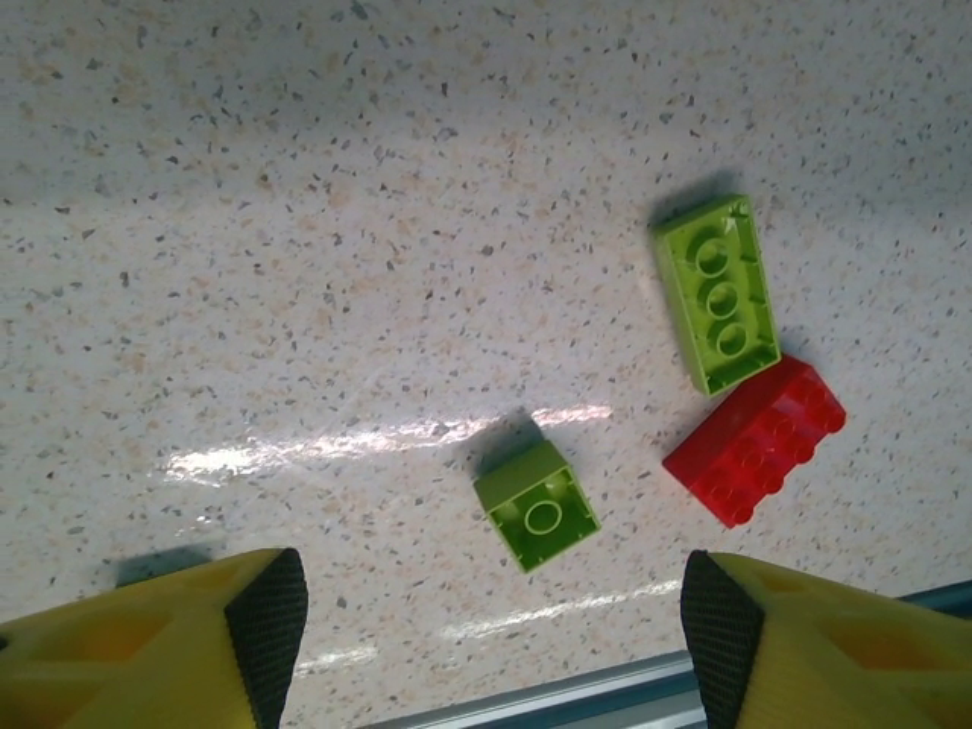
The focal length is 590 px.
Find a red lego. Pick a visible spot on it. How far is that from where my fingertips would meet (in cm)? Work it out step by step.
Where the fingertips would meet: at (493, 580), depth ≈ 9.3 cm
Red lego: at (767, 429), depth ≈ 21.5 cm
Forward = object depth - fingertip depth = 21.5 - 9.3 = 12.2 cm
Right of the fingertips ≈ 10.2 cm
Down from the fingertips ≈ -1.0 cm
Total distance = sqrt(forward^2 + right^2 + down^2) = sqrt(12.2^2 + 10.2^2 + (-1.0)^2) = 15.9 cm
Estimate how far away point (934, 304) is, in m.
0.242
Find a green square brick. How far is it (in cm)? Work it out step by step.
Location: (532, 497)
Opposite edges: (510, 460), (563, 550)
Span in the image = sqrt((563 - 510)^2 + (550 - 460)^2) = 104 px
Real span ≈ 3.6 cm
Depth = focal length * real span / span in the image = 590 * 3.6 / 104 = 20.4 cm
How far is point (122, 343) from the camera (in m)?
0.168
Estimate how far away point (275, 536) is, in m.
0.200
